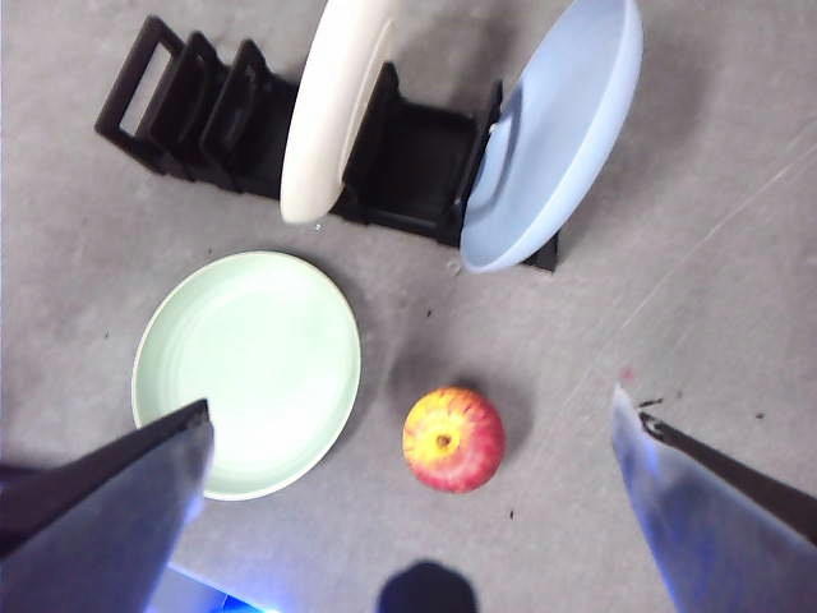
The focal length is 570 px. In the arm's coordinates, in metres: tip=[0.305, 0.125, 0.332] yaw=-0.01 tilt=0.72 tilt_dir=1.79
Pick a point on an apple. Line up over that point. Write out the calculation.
Apple: at (452, 439)
Where the gripper would land: (491, 471)
Gap right in the image ~ -0.025 m
Gap up in the image ~ 0.019 m
Image right, in the arm's axes = (cos(yaw), sin(yaw)) = (cos(-0.01), sin(-0.01)) = (1.000, -0.010)
Image up, in the arm's axes = (-sin(yaw), cos(yaw)) = (0.010, 1.000)
Move = gap right * image right + gap up * image up = -0.025 * (1.000, -0.010) + 0.019 * (0.010, 1.000) = (-0.025, 0.019) m
Goal = tip + move = (0.305, 0.125) + (-0.025, 0.019) = (0.280, 0.144) m
Length of the move = sqrt((-0.025)**2 + 0.019**2) = 0.031 m
Lined up before the move (within 0.02 m)? 0.031 >= 0.02, so no
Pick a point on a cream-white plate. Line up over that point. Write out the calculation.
Cream-white plate: at (335, 102)
Where the gripper would land: (491, 471)
Gap right in the image ~ -0.078 m
Gap up in the image ~ 0.202 m
Image right, in the arm's axes = (cos(yaw), sin(yaw)) = (cos(-0.01), sin(-0.01)) = (1.000, -0.010)
Image up, in the arm's axes = (-sin(yaw), cos(yaw)) = (0.010, 1.000)
Move = gap right * image right + gap up * image up = -0.078 * (1.000, -0.010) + 0.202 * (0.010, 1.000) = (-0.076, 0.203) m
Goal = tip + move = (0.305, 0.125) + (-0.076, 0.203) = (0.229, 0.328) m
Length of the move = sqrt((-0.076)**2 + 0.203**2) = 0.217 m
Lined up before the move (within 0.02 m)? 0.217 >= 0.02, so no
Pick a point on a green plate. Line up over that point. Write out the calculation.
Green plate: at (249, 370)
Where the gripper would land: (491, 471)
Gap right in the image ~ -0.204 m
Gap up in the image ~ 0.083 m
Image right, in the arm's axes = (cos(yaw), sin(yaw)) = (cos(-0.01), sin(-0.01)) = (1.000, -0.010)
Image up, in the arm's axes = (-sin(yaw), cos(yaw)) = (0.010, 1.000)
Move = gap right * image right + gap up * image up = -0.204 * (1.000, -0.010) + 0.083 * (0.010, 1.000) = (-0.203, 0.085) m
Goal = tip + move = (0.305, 0.125) + (-0.203, 0.085) = (0.102, 0.210) m
Length of the move = sqrt((-0.203)**2 + 0.085**2) = 0.220 m
Lined up before the move (within 0.02 m)? 0.220 >= 0.02, so no
